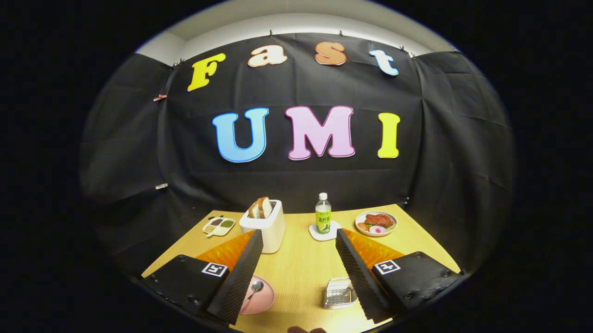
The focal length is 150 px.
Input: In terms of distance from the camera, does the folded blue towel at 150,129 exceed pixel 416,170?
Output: No folded blue towel in view, so I can't say.
Input: Please tell me the depth of pixel 373,107 as seen from the camera. I need it in centimeters. Use a full sentence.
Output: From the lens, pixel 373,107 is about 69.6 cm away.
Input: Pixel 200,206 is how far from pixel 349,131 in centimeters? Use a full sentence.
Output: The real-world distance between pixel 349,131 and pixel 200,206 is approximately 109.9 cm.
